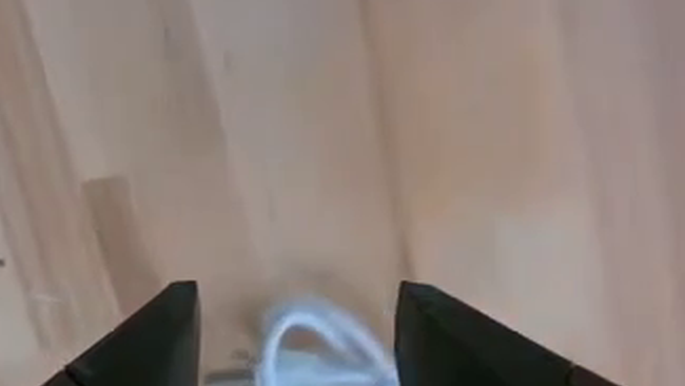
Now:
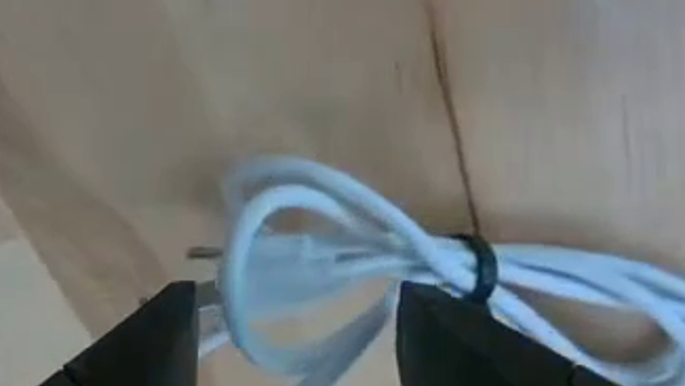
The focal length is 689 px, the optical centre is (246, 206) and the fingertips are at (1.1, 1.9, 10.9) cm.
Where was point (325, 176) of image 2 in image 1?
[329, 310]
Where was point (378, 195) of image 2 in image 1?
[362, 337]
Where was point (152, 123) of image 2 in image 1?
[227, 270]
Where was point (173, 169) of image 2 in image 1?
[235, 303]
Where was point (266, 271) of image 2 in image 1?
[286, 368]
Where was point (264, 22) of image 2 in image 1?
[302, 218]
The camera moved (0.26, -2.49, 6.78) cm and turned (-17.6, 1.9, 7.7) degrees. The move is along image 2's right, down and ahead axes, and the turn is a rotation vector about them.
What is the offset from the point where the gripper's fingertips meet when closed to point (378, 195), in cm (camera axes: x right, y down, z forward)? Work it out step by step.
Match in image 1: (362, 337)
Lens distortion: small
Corrected for the turn = (362, 337) rotated by (17.6, -1.9, -7.7) degrees = (340, 109)
Shift in y = 109 − 195 = -86 px
Pixels from centre = 109 − 206 = -97 px
Depth = (focal length × move down − pixels from centre × move ahead) / shift = (689 × (-2.49) − (-97) × 6.78) / (-86) = (-1715.61 − (-657.66)) / (-86) = -1057.95 / (-86) = 12.3 cm
Right of the camera = (x − centre x) × depth / focal length = (378 − 246) × 12.3 / 689 = 2.4 cm
Down from the camera = (y − centre y) × depth / focal length = (195 − 206) × 12.3 / 689 = -0.2 cm
Offset = (right, down, depth) − fingertips = (2.4, -0.2, 12.3) − (1.1, 1.9, 10.9) = (1.3, -2.1, 1.4) cm
Would closing now pinch that exact spot? no
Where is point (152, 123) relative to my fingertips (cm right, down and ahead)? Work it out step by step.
Match in image 1: (227, 270)
Lens distortion: small
Corrected for the turn = (227, 270) rotated by (17.6, -1.9, -7.7) degrees = (198, 60)
Shift in y = 60 − 123 = -63 px
Pixels from centre = 60 − 206 = -146 px
Depth = (focal length × move down − pixels from centre × move ahead) / shift = (689 × (-2.49) − (-146) × 6.78) / (-63) = (-1715.61 − (-989.88)) / (-63) = -725.73 / (-63) = 11.5 cm
Right of the camera = (x − centre x) × depth / focal length = (152 − 246) × 11.5 / 689 = -1.6 cm
Down from the camera = (y − centre y) × depth / focal length = (123 − 206) × 11.5 / 689 = -1.4 cm
Offset = (right, down, depth) − fingertips = (-1.6, -1.4, 11.5) − (1.1, 1.9, 10.9) = (-2.7, -3.3, 0.6) cm
Would closing now pinch that exact spot? no
